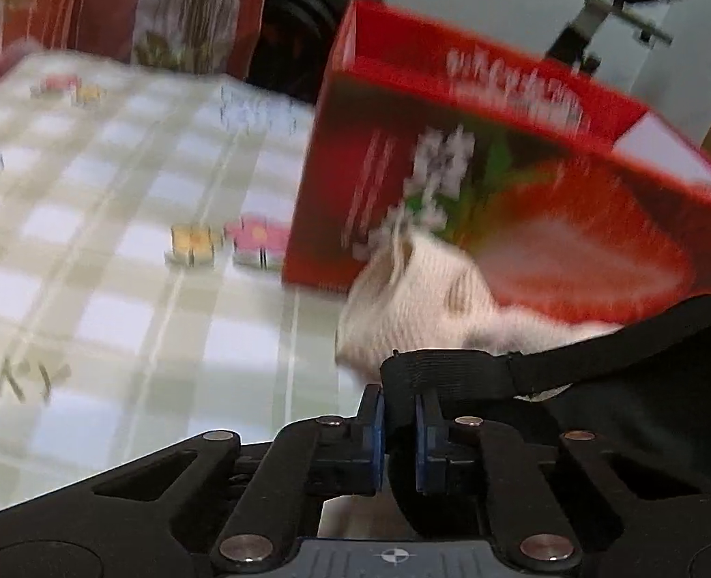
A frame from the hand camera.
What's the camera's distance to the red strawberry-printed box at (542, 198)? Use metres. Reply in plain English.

Depth: 0.238 meters.

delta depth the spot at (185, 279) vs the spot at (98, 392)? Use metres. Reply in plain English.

The spot at (185, 279) sits 0.066 meters further back.

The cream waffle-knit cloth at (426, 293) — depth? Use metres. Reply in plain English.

Somewhere near 0.229 meters.

